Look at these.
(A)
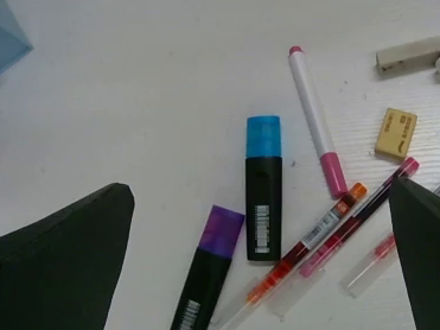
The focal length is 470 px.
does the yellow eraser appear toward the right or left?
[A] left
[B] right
B
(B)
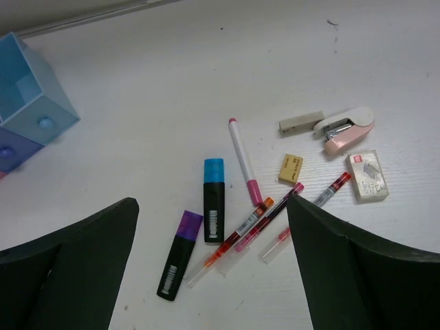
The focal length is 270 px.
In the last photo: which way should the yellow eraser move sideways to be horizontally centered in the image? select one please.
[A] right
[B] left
B
